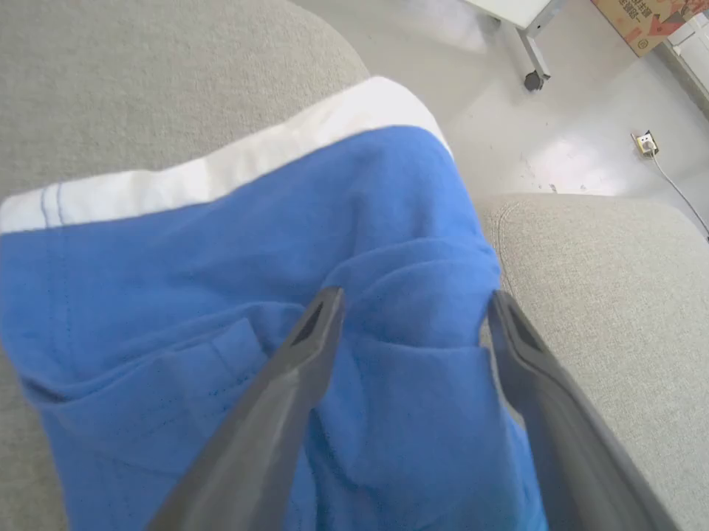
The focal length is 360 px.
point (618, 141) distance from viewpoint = 49.2in
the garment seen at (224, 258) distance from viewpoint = 4.9in
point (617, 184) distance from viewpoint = 44.3in
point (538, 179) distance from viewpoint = 37.4in
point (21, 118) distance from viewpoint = 6.2in
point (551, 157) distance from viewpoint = 40.0in
